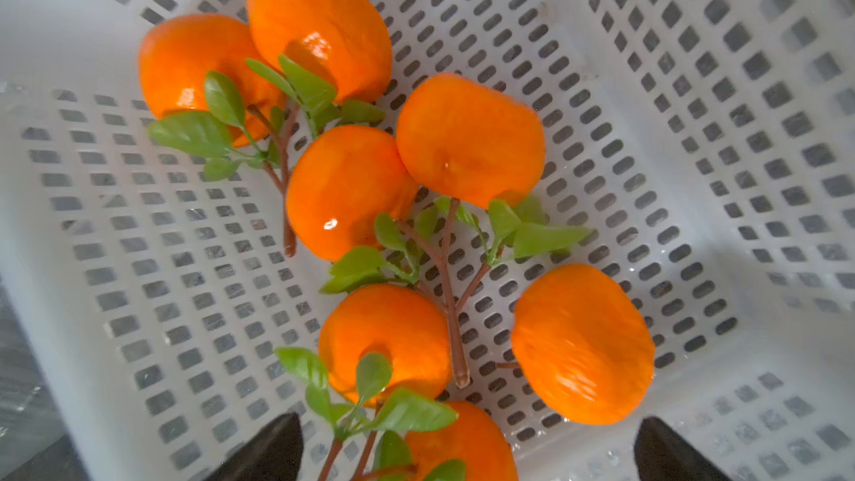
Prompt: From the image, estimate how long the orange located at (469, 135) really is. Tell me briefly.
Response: Approximately 60 millimetres.

